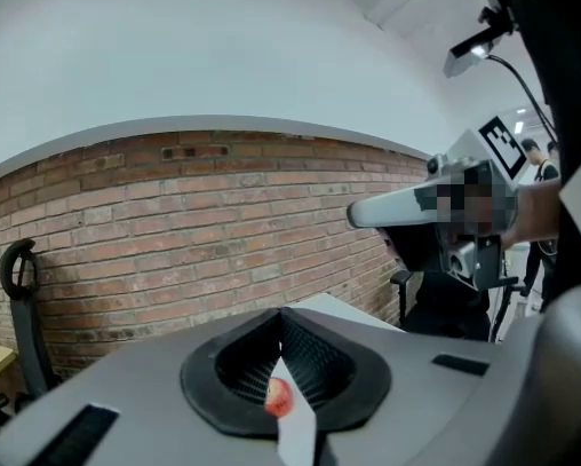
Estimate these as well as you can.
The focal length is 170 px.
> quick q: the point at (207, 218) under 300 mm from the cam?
no
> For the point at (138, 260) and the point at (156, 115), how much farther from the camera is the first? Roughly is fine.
97 mm
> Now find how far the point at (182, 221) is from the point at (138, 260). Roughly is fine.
182 mm
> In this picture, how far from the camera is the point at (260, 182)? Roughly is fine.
586 mm
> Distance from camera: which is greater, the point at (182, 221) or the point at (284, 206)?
the point at (284, 206)
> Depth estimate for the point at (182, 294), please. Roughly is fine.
476 mm
